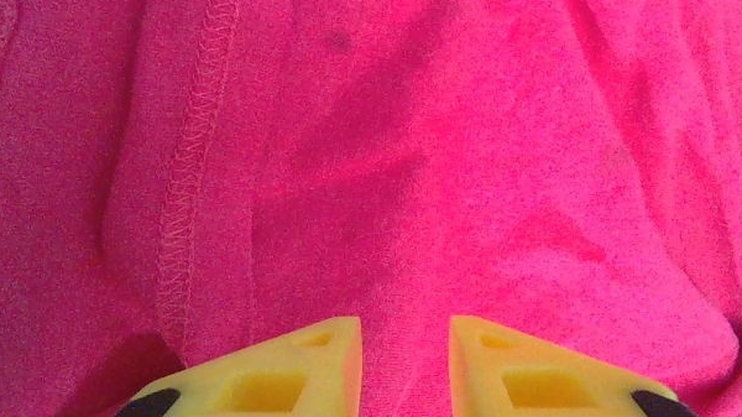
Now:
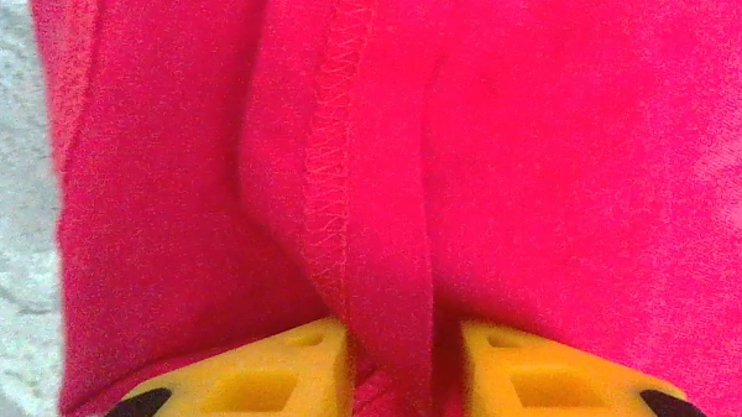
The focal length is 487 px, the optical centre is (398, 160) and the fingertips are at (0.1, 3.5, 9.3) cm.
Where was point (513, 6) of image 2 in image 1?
[318, 104]
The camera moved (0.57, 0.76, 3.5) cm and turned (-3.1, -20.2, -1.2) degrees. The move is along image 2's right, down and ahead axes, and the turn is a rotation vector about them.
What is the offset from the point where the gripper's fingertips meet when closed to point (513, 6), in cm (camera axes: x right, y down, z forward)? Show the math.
Same point in image 1: (318, 104)
Lens distortion: small
Corrected for the turn = (318, 104) rotated by (3.1, 20.2, 1.2) degrees = (493, 77)
Shift in y = 77 − 6 = 71 px
Pixels from centre = 77 − 160 = -83 px
Depth = (focal length × move down − pixels from centre × move ahead) ÷ shift = (487 × 0.76 − (-83) × 3.5) ÷ 71 = (370.12 − (-290.5)) ÷ 71 = 660.62 ÷ 71 = 9.3 cm
Right of the camera = (x − centre x) × depth ÷ focal length = (513 − 398) × 9.3 ÷ 487 = 2.2 cm
Down from the camera = (y − centre y) × depth ÷ focal length = (6 − 160) × 9.3 ÷ 487 = -2.9 cm
From the fingertips = (right, down, depth) − fingertips = (2.2, -2.9, 9.3) − (0.1, 3.5, 9.3) = (2.1, -6.4, 0.0) cm
Between the fingers? no
